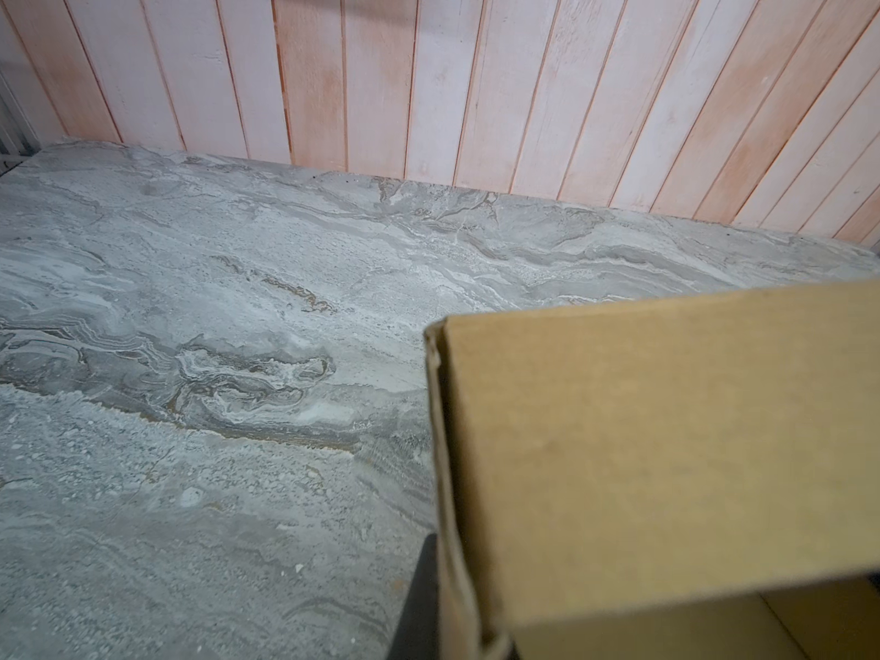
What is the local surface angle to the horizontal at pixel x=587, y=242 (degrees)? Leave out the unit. 0
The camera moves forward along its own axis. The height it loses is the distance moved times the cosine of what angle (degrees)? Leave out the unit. 45
